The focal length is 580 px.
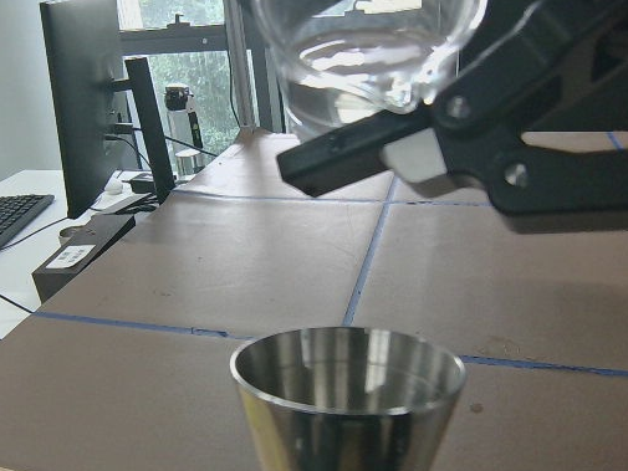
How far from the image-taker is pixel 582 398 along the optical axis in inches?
20.68

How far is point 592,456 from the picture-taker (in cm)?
46.5

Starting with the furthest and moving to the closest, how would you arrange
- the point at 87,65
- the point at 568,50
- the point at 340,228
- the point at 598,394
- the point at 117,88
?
1. the point at 117,88
2. the point at 87,65
3. the point at 340,228
4. the point at 598,394
5. the point at 568,50

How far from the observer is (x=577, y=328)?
0.62 meters

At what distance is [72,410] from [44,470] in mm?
74

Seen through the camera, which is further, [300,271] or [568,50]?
[300,271]

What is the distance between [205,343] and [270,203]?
0.41m

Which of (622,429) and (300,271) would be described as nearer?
(622,429)

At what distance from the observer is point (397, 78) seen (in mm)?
166

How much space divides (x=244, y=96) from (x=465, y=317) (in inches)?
34.51

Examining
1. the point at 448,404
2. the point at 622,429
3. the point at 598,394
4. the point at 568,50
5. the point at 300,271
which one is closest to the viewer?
the point at 568,50

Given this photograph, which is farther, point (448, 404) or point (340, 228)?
point (340, 228)

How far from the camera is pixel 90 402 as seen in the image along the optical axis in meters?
0.56

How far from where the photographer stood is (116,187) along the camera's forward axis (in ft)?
4.45

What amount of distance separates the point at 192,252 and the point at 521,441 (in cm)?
52.9

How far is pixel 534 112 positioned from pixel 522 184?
2.6cm

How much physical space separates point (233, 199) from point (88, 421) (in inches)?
21.89

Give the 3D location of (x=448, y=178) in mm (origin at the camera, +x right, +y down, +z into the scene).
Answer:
(36, -15, 156)

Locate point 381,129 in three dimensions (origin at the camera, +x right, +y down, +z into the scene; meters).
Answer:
(0.019, -0.030, 0.167)

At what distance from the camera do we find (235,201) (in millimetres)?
1019

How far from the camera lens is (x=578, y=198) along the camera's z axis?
0.423 feet

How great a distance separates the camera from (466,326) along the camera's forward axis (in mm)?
638

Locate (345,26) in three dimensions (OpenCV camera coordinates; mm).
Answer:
(9, -61, 172)
